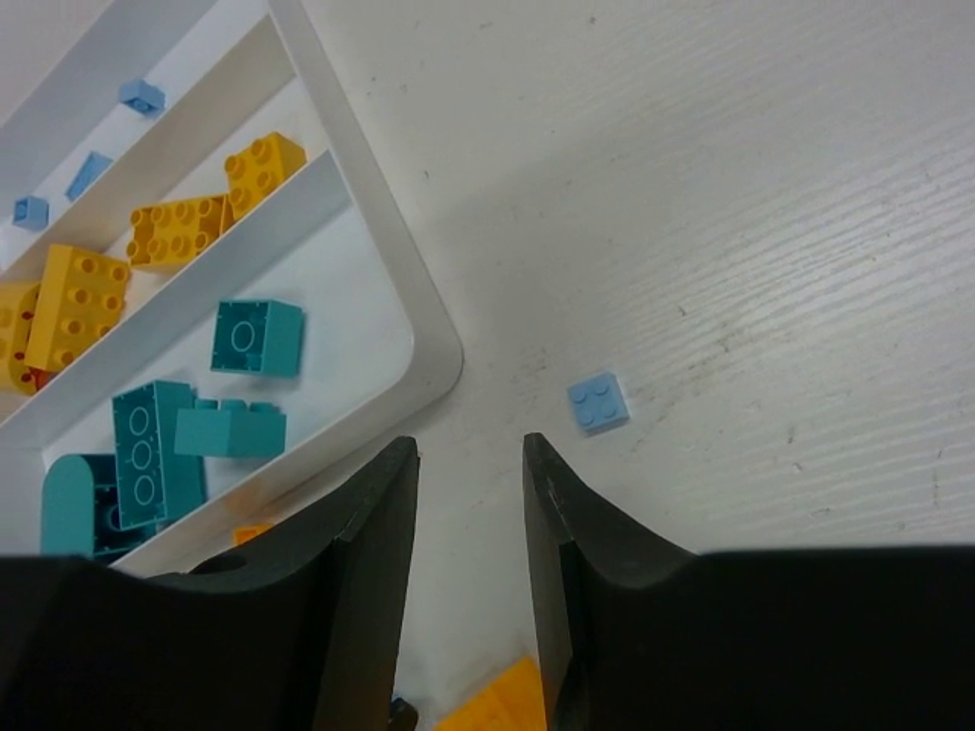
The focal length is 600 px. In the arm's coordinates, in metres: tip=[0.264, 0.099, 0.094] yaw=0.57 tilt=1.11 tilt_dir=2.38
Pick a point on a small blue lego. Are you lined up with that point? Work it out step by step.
Small blue lego: at (143, 98)
Going straight down, the gripper lands at: (568, 456)
Error right in the image ~ -0.221 m
Error up in the image ~ 0.195 m
Image right, in the arm's axes = (cos(yaw), sin(yaw)) = (cos(0.57), sin(0.57)) = (0.842, 0.540)
Image up, in the arm's axes = (-sin(yaw), cos(yaw)) = (-0.540, 0.842)
Move = error right * image right + error up * image up = -0.221 * (0.842, 0.540) + 0.195 * (-0.540, 0.842) = (-0.291, 0.045) m
Goal = tip + move = (0.264, 0.099) + (-0.291, 0.045) = (-0.027, 0.144) m
Distance to move = sqrt((-0.291)**2 + 0.045**2) = 0.294 m
Lined up (within 0.02 m)? 0.294 >= 0.02, so no
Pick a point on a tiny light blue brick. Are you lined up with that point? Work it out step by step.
Tiny light blue brick: at (597, 402)
Going straight down, the gripper lands at: (568, 456)
Error right in the image ~ 0.014 m
Error up in the image ~ 0.017 m
Image right, in the arm's axes = (cos(yaw), sin(yaw)) = (cos(0.57), sin(0.57)) = (0.842, 0.540)
Image up, in the arm's axes = (-sin(yaw), cos(yaw)) = (-0.540, 0.842)
Move = error right * image right + error up * image up = 0.014 * (0.842, 0.540) + 0.017 * (-0.540, 0.842) = (0.003, 0.022) m
Goal = tip + move = (0.264, 0.099) + (0.003, 0.022) = (0.267, 0.121) m
Distance to move = sqrt(0.003**2 + 0.022**2) = 0.022 m
Lined up (within 0.02 m)? 0.022 >= 0.02, so no
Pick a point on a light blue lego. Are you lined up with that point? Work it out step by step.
Light blue lego: at (160, 480)
Going straight down, the gripper lands at: (568, 456)
Error right in the image ~ -0.186 m
Error up in the image ~ -0.007 m
Image right, in the arm's axes = (cos(yaw), sin(yaw)) = (cos(0.57), sin(0.57)) = (0.842, 0.540)
Image up, in the arm's axes = (-sin(yaw), cos(yaw)) = (-0.540, 0.842)
Move = error right * image right + error up * image up = -0.186 * (0.842, 0.540) + (-0.007) * (-0.540, 0.842) = (-0.153, -0.106) m
Goal = tip + move = (0.264, 0.099) + (-0.153, -0.106) = (0.111, -0.007) m
Distance to move = sqrt((-0.153)**2 + (-0.106)**2) = 0.186 m
Lined up (within 0.02 m)? 0.186 >= 0.02, so no
